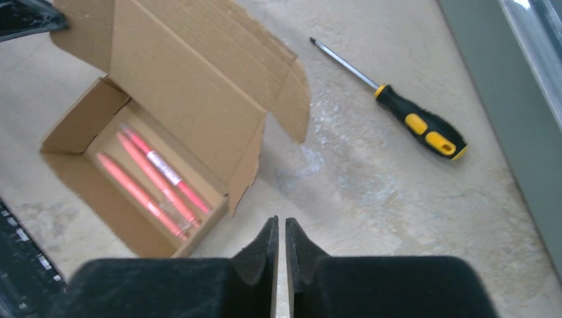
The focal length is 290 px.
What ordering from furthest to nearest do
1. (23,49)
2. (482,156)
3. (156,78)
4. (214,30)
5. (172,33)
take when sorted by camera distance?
1. (23,49)
2. (482,156)
3. (156,78)
4. (172,33)
5. (214,30)

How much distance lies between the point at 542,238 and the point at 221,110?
1.047 ft

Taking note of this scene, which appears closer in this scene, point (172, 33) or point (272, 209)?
point (172, 33)

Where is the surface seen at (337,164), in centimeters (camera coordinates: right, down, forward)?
(5.4, 0.2, 30.5)

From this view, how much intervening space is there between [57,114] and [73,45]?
13.7 cm

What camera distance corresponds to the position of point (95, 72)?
0.36 meters

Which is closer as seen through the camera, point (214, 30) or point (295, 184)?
point (214, 30)

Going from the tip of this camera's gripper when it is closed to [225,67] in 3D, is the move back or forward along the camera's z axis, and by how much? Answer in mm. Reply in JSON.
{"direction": "forward", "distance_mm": 68}

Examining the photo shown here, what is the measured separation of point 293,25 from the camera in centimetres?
33.7

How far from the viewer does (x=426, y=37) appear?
31.6cm

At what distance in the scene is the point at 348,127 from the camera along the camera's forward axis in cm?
31.0

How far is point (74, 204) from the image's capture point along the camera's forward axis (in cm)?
33.3

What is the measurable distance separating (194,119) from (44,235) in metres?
0.25

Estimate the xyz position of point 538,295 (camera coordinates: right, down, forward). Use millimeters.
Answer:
(233, 123, 263)

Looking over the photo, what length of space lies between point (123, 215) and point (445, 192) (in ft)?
1.10

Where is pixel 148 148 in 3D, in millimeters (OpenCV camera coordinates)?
(-158, -17, 328)

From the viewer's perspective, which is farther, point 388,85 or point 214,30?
point 388,85

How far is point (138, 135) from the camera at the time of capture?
33.2 centimetres

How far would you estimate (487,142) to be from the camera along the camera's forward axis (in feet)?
0.95

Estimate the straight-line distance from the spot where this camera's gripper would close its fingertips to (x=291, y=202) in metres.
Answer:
0.16

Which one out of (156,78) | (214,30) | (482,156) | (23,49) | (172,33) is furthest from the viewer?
(23,49)

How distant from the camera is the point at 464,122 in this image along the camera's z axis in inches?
11.66

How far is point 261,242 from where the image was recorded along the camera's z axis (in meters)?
0.10

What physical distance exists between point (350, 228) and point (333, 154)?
7.9 centimetres

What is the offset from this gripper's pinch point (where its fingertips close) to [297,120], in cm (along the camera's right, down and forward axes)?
(1.0, -5.5, 5.1)

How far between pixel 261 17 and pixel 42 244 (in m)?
0.37

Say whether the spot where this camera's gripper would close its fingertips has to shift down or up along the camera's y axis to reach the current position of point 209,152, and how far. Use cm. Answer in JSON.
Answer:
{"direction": "up", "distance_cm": 3.6}
